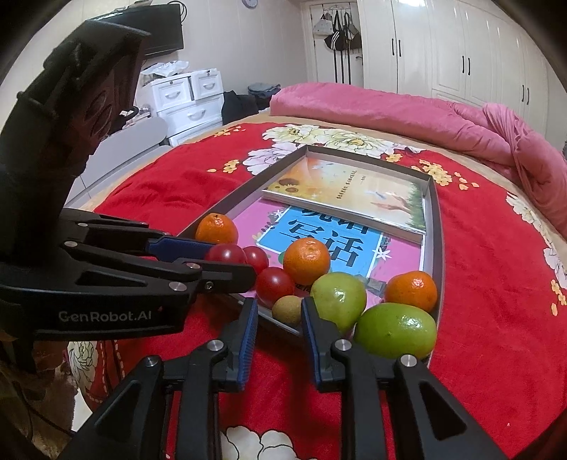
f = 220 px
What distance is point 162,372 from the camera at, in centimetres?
Roughly 6.1 cm from the viewpoint.

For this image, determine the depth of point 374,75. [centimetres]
170.1 cm, roughly.

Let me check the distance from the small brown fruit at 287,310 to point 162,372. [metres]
Around 0.089 m.

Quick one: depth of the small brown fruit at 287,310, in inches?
Approximately 5.4 in.

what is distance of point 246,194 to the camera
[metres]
About 0.260 m from the camera.

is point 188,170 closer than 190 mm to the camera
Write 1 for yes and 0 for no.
0

